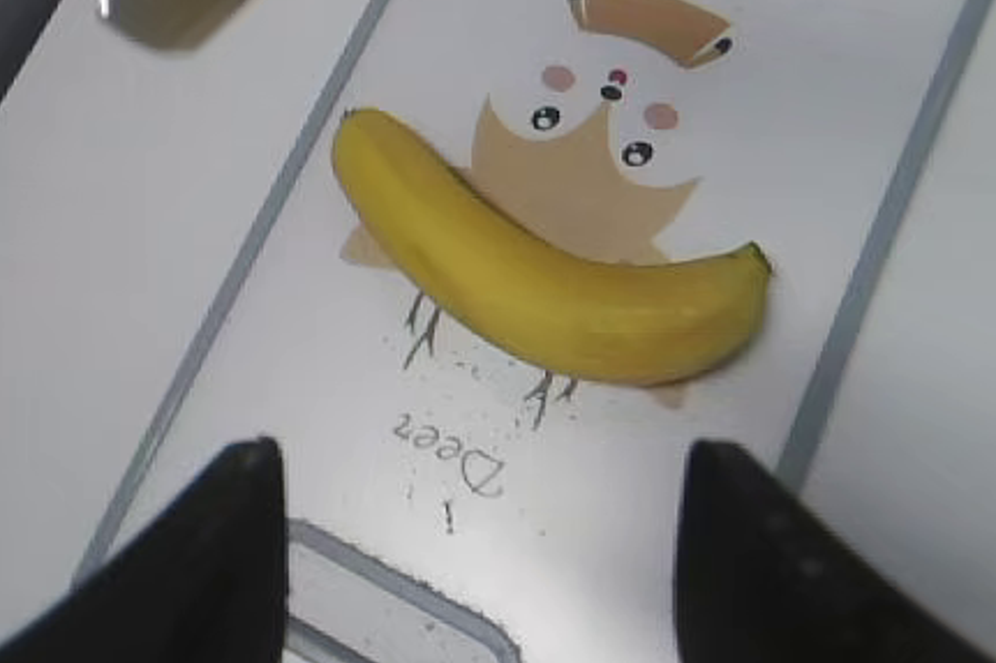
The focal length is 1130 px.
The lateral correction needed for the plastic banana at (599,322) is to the right.
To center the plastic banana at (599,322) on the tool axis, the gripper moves 1.6 in to the right and 3.3 in down.
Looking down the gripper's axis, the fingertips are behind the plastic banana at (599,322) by 8.9 in.
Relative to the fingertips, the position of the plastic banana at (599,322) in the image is higher.
